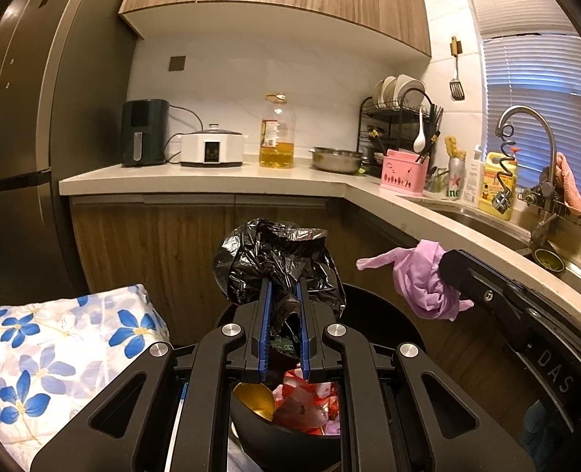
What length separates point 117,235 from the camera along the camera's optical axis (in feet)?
2.06

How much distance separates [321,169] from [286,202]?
0.45 metres

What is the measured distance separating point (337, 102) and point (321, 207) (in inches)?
30.93

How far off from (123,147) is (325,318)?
3.493 feet

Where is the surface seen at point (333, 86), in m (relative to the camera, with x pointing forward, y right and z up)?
(1.115, 0.246, 0.827)

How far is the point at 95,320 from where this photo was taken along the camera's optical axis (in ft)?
0.86

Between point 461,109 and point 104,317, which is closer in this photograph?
point 104,317

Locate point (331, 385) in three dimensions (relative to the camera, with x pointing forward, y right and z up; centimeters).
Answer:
(28.1, 5.9, -21.1)

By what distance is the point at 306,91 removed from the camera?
1098 millimetres

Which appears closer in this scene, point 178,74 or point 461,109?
point 461,109

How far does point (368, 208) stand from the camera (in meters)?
0.58

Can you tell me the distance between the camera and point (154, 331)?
28.8 centimetres

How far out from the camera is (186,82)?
93.4 cm

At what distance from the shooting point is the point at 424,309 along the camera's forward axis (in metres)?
0.12

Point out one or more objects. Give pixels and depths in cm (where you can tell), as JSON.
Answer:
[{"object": "gold lid", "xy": [253, 401], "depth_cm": 27.2}, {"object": "counter", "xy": [209, 178], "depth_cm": 62.8}, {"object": "black bin", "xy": [287, 441]}, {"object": "crumpled black bag", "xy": [275, 260], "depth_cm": 13.2}, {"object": "green can", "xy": [455, 178], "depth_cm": 78.2}, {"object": "floral cloth", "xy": [55, 349]}]

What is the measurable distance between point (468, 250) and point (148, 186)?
76.8 centimetres

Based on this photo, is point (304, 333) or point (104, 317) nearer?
point (304, 333)

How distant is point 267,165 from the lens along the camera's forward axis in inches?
39.41
